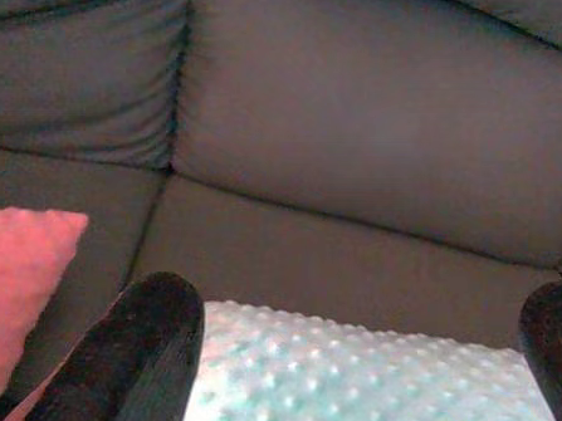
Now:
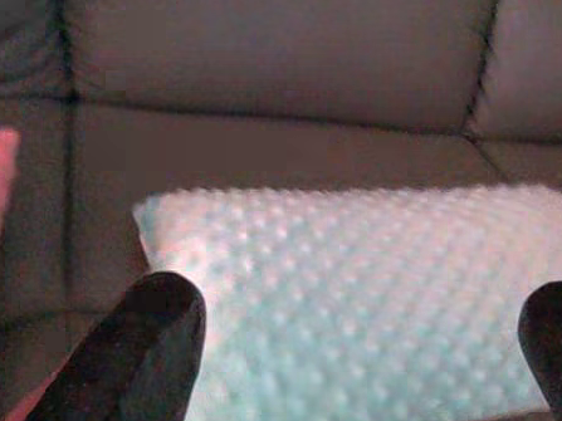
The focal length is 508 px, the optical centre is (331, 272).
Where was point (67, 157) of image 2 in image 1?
[142, 233]
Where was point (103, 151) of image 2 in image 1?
[177, 232]
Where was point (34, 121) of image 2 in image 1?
[124, 191]
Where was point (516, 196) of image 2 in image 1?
out of view
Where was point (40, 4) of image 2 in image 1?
[158, 86]
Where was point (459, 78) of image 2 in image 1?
out of view
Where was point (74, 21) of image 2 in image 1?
[185, 105]
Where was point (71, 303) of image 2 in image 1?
hidden
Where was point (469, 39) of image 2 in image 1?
out of view
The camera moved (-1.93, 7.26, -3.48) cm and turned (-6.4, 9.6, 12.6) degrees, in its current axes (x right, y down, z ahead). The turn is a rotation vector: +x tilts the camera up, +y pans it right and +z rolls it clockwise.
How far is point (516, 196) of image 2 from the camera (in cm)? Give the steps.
In image 1: out of view, so can't triangulate
Depth by eye ≈ 46.7 cm
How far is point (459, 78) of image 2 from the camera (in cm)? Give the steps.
In image 1: out of view, so can't triangulate
Depth by eye ≈ 69.4 cm
